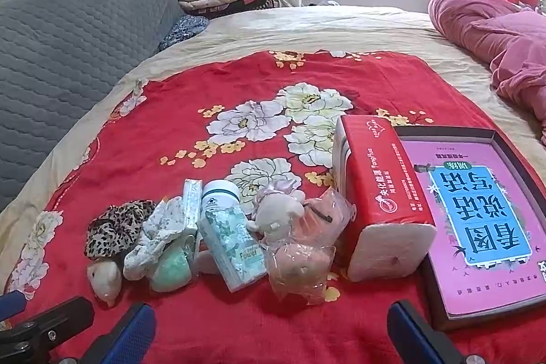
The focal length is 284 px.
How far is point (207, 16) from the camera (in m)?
1.532
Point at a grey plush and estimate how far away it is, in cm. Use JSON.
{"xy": [276, 212], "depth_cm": 27.3}
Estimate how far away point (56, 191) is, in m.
0.466
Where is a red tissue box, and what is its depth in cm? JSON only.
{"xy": [378, 198], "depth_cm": 23.5}
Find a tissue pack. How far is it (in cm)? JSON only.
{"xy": [231, 245], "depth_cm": 25.6}
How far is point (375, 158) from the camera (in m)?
0.269
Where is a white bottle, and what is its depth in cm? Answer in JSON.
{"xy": [220, 194], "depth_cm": 32.9}
